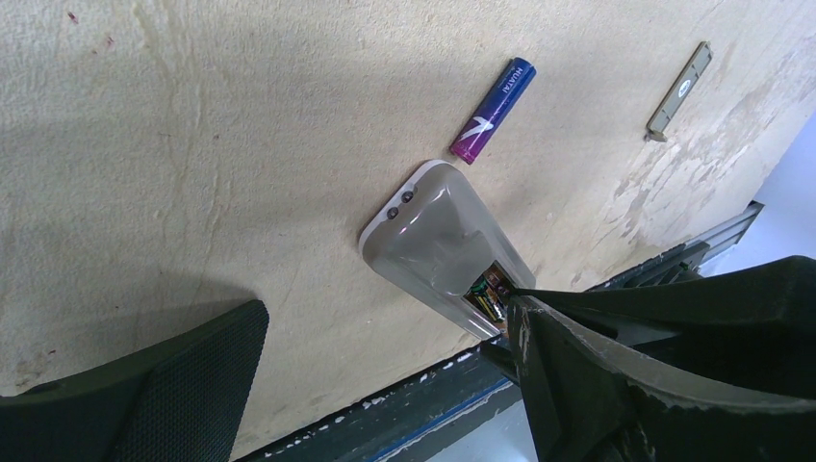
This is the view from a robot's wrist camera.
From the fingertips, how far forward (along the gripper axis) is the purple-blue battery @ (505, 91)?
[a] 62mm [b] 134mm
a
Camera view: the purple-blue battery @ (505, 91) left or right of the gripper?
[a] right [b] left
a
